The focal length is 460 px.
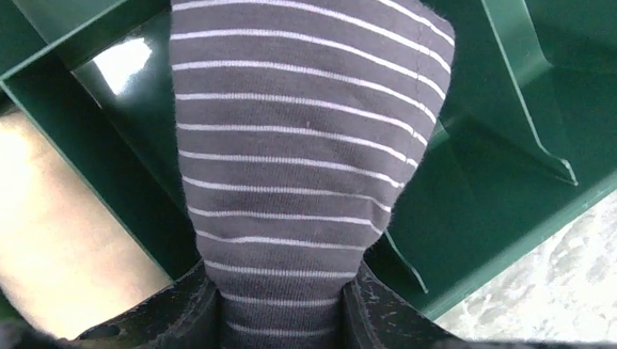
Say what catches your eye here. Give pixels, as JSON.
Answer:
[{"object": "cream roll", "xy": [19, 215]}]

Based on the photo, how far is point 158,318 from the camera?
0.080 m

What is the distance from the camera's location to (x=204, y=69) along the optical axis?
0.299ft

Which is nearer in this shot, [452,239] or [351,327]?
[351,327]

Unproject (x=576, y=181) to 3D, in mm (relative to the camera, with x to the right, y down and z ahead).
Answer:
(89, 3, 152)

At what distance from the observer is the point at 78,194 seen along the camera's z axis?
6.20 inches

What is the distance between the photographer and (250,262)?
0.094 metres

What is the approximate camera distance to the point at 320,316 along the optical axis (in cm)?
8.4

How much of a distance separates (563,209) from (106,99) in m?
0.171

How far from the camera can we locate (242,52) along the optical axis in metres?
0.090

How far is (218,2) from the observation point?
90 mm

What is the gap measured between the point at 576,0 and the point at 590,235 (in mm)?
134

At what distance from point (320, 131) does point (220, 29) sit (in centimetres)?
2.8

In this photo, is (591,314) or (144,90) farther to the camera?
(591,314)

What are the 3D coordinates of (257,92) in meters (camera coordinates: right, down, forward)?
(-0.010, -0.016, 0.090)

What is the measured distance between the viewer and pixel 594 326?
0.909 feet

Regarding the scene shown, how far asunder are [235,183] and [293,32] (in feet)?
0.103

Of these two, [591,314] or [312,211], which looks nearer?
[312,211]
